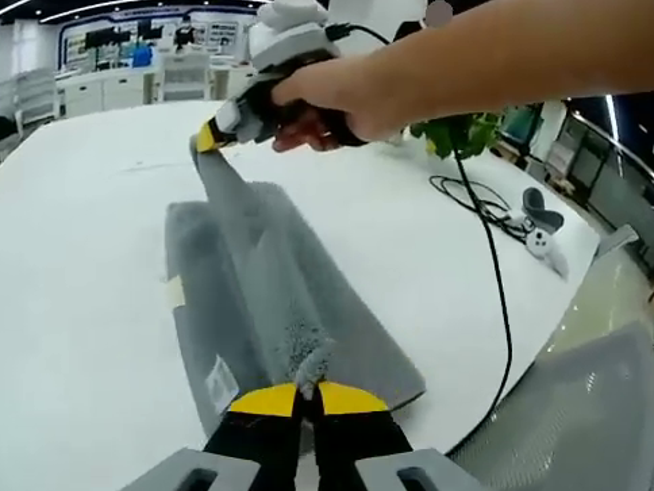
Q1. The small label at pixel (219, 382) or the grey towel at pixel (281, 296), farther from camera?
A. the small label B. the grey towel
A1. A

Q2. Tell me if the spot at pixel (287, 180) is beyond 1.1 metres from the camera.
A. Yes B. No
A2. B

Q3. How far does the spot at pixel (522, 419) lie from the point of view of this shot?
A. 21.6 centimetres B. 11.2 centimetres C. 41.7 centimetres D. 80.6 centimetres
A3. A

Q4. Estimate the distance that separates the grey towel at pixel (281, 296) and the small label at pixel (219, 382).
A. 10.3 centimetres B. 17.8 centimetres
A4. A

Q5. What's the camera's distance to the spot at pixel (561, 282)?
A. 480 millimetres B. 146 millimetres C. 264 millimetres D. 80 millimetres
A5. A

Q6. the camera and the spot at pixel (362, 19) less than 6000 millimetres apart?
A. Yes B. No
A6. A

